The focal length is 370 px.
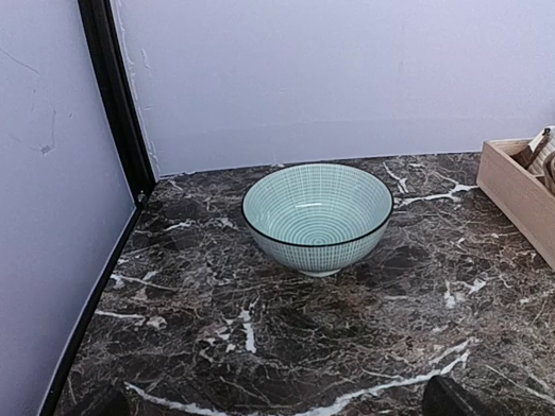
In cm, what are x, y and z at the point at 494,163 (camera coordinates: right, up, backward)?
(22.1, 4.5, -32.5)

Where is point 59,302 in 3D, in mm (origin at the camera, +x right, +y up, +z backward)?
(-199, -86, -284)

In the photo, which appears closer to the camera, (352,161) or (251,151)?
(352,161)

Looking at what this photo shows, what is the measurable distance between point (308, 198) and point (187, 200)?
6.19 inches

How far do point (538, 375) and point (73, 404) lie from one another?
0.308 meters

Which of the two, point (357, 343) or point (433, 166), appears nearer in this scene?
point (357, 343)

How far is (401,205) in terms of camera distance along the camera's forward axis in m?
0.351

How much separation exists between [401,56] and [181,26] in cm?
27.0

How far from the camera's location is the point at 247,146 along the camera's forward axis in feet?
1.562

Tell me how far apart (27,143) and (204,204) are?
19.6 centimetres

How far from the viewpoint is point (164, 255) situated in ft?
1.062

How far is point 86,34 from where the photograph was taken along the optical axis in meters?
0.369

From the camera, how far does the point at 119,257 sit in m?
0.349

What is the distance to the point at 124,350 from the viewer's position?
23.4 centimetres

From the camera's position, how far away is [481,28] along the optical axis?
0.378m

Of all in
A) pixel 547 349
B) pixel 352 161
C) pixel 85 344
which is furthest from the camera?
pixel 352 161

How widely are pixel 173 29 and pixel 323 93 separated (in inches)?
7.92

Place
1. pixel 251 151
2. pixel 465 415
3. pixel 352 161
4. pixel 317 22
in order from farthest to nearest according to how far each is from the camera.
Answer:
pixel 251 151
pixel 352 161
pixel 317 22
pixel 465 415

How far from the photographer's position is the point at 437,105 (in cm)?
43.9

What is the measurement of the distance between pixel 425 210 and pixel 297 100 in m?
0.210

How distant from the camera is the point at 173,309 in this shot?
266 mm

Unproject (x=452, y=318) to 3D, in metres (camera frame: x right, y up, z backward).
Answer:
(0.124, -0.078, -0.230)

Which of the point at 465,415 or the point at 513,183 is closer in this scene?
the point at 465,415
